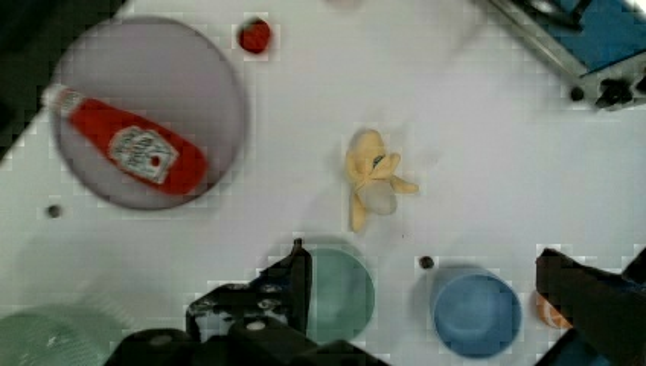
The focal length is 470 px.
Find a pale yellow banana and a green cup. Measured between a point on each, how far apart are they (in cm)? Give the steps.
Pale yellow banana: pixel (370, 177), depth ≈ 60.6 cm
Green cup: pixel (338, 293), depth ≈ 59.4 cm
Gap across the image ≈ 15.2 cm
Depth gap = 60.6 - 59.4 = 1.2 cm
Distance = √(gap across the image² + depth gap²) = √(15.2² + 1.2²) = 15.2 cm
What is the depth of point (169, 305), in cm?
58.2
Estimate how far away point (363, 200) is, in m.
0.607
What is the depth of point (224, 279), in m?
0.587
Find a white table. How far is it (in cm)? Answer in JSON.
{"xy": [473, 153], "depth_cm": 62.5}
